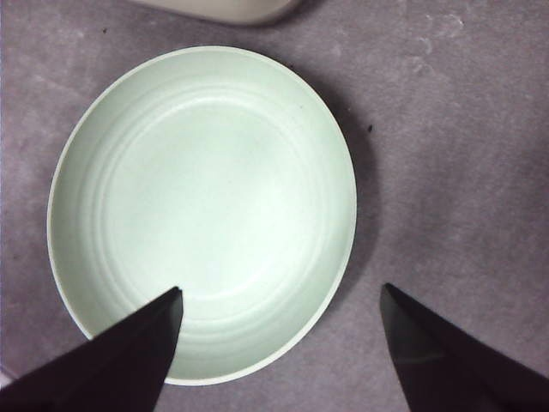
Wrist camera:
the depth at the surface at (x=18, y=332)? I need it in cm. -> ~28.0 cm
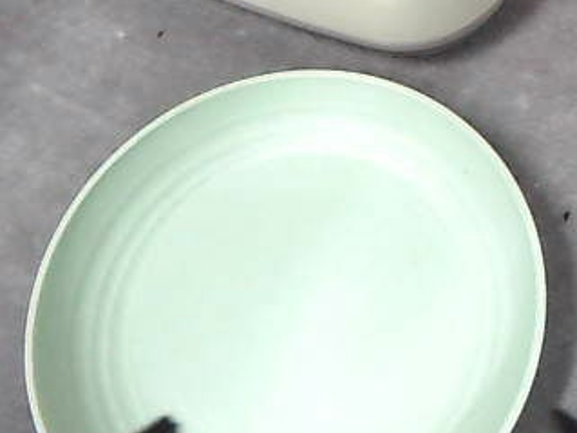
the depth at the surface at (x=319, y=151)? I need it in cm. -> ~35.7 cm
